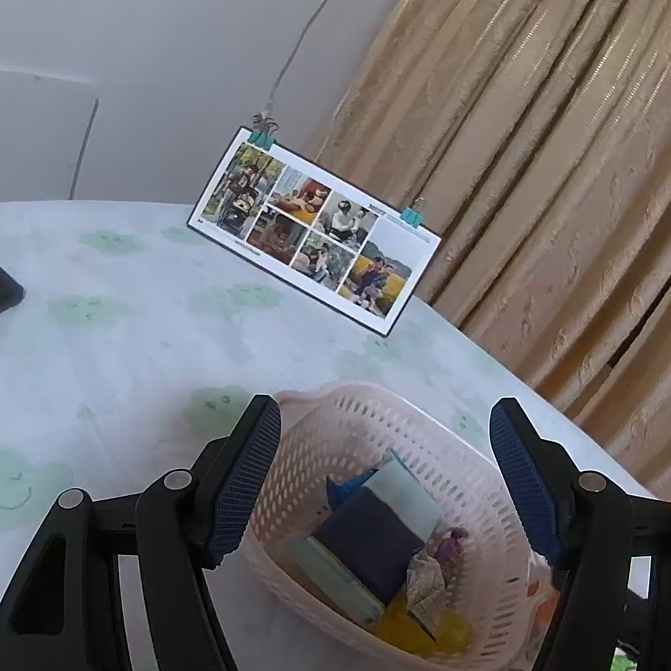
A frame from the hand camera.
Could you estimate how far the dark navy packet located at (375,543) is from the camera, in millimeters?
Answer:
Roughly 171 millimeters.
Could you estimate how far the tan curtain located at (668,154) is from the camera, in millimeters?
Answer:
Roughly 716 millimeters.
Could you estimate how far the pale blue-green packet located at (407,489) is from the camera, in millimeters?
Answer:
Roughly 230 millimeters.
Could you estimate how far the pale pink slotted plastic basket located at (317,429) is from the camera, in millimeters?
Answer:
Roughly 221 millimeters.
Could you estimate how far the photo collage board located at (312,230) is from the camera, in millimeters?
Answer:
Roughly 461 millimeters.
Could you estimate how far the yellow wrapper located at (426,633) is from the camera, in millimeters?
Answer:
Roughly 132 millimeters.
